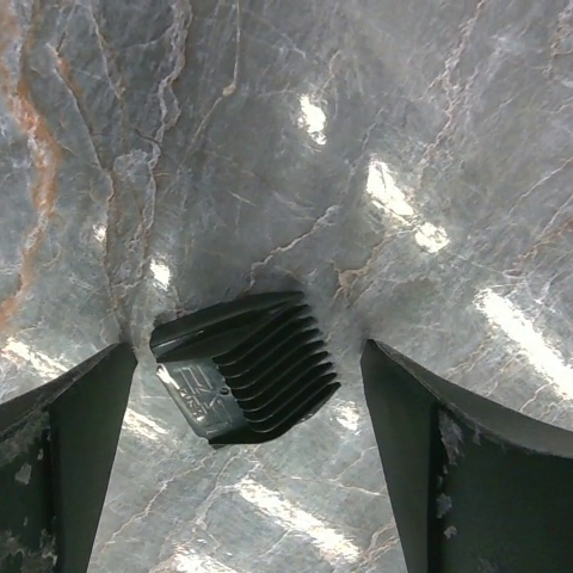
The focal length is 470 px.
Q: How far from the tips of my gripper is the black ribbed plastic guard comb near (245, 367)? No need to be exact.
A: around 1cm
